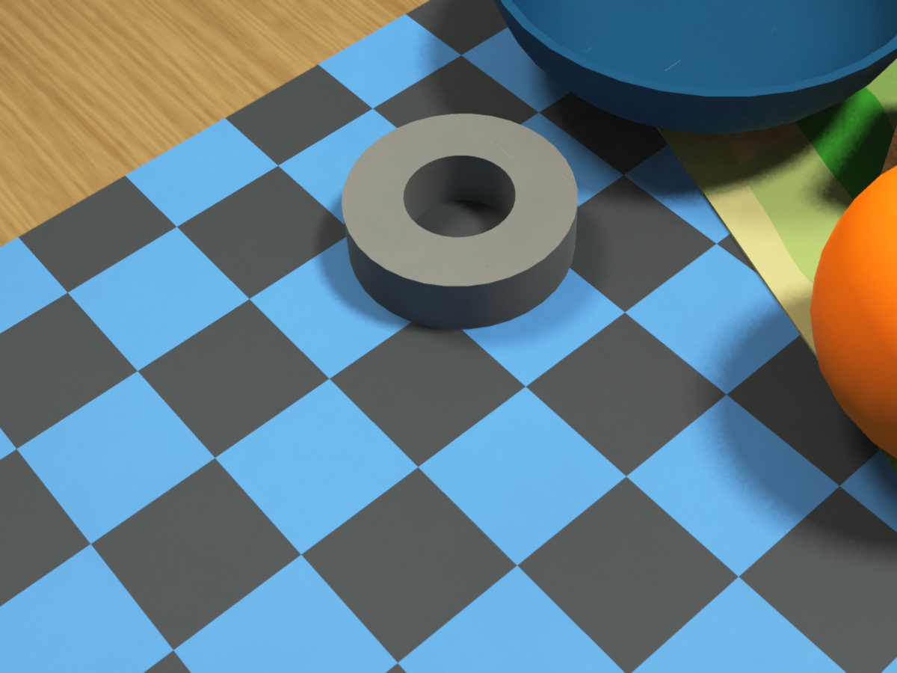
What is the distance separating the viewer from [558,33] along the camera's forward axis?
0.422 metres

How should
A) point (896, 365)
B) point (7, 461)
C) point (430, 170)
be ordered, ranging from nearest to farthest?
point (896, 365) < point (7, 461) < point (430, 170)

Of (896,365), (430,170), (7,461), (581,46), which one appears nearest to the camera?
(896,365)

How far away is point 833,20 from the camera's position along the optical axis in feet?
1.383

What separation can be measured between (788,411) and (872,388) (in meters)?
0.050

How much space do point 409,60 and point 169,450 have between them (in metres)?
0.164

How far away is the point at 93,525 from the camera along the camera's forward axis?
329 mm

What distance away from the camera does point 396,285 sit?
0.355 meters

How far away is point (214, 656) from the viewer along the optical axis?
0.306 meters

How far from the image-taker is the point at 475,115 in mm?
387

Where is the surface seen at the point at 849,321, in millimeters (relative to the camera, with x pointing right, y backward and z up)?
(91, -295, 3)

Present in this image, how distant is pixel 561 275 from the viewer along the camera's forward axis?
369 millimetres

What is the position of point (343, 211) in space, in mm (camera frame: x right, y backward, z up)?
(-30, -365, 35)

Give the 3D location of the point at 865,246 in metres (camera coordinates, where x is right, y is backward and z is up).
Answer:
(0.095, -0.293, 0.020)

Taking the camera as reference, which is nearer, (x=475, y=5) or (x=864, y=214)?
(x=864, y=214)

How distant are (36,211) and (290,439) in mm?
1415

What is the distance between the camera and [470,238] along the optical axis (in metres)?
0.357

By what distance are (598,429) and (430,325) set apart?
2.25 inches

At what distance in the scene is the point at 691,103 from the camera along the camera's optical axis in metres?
0.359

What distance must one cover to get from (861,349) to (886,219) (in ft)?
0.098

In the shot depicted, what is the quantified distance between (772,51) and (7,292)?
251mm

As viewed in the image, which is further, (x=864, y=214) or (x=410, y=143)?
(x=410, y=143)

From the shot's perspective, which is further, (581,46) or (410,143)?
(581,46)
